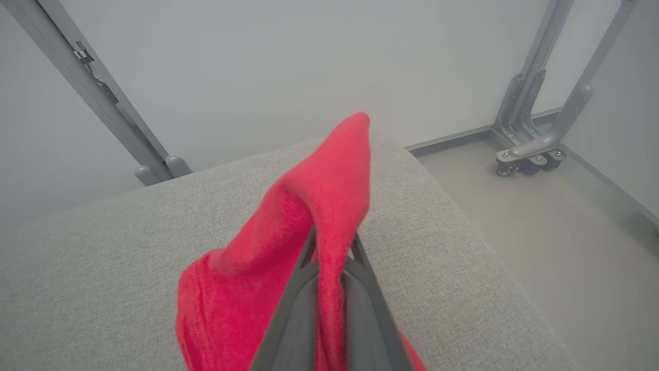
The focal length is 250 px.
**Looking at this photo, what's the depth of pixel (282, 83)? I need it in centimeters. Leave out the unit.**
55.0

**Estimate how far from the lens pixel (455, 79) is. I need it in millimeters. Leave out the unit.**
650

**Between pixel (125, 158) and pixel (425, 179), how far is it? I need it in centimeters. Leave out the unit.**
64.2

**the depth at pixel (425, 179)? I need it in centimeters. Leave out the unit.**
32.0

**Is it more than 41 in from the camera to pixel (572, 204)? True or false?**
False.

